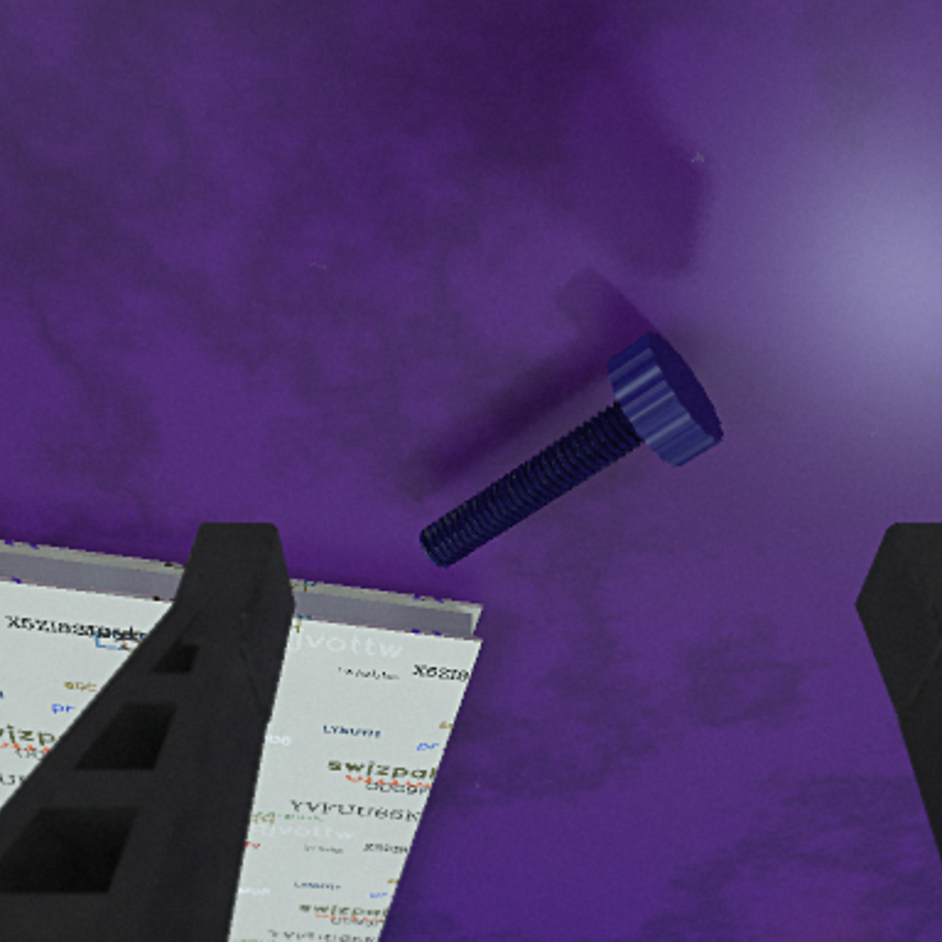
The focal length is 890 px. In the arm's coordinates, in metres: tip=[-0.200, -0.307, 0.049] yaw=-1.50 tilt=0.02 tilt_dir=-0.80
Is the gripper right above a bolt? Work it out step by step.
Bolt: pixel (656, 413)
Where the gripper would land: (556, 366)
Gap right in the image ≈ 0.012 m
Gap up in the image ≈ 0.005 m, after correcting for the viewing angle (in raw pixels, the point is below the landing spot)
Image right, in the arm's axes = (cos(yaw), sin(yaw)) = (cos(-1.50), sin(-1.50)) = (0.071, -0.997)
Image up, in the arm's axes = (-sin(yaw), cos(yaw)) = (0.997, 0.071)
Move = gap right * image right + gap up * image up = 0.012 * (0.071, -0.997) + 0.005 * (0.997, 0.071) = (0.006, -0.012) m
New position = tip + move = (-0.200, -0.307) + (0.006, -0.012) = (-0.194, -0.319) m
Length of the move = sqrt(0.006^2 + (-0.012)^2) = 0.013 m
Lined up (within 0.02 m)? 0.013 < 0.02, so yes
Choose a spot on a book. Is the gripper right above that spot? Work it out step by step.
Book: pixel (65, 629)
Where the gripper would land: (556, 366)
Gap right in the image ≈ -0.088 m
Gap up in the image ≈ -0.050 m
Image right, in the arm's axes = (cos(yaw), sin(yaw)) = (cos(-1.50), sin(-1.50)) = (0.071, -0.997)
Image up, in the arm's axes = (-sin(yaw), cos(yaw)) = (0.997, 0.071)
Move = gap right * image right + gap up * image up = -0.088 * (0.071, -0.997) + (-0.050) * (0.997, 0.071) = (-0.056, 0.084) m
New position = tip + move = (-0.200, -0.307) + (-0.056, 0.084) = (-0.256, -0.223) m
Length of the move = sqrt((-0.056)^2 + 0.084^2) = 0.101 m
Lined up (within 0.02 m)? 0.101 >= 0.02, so no
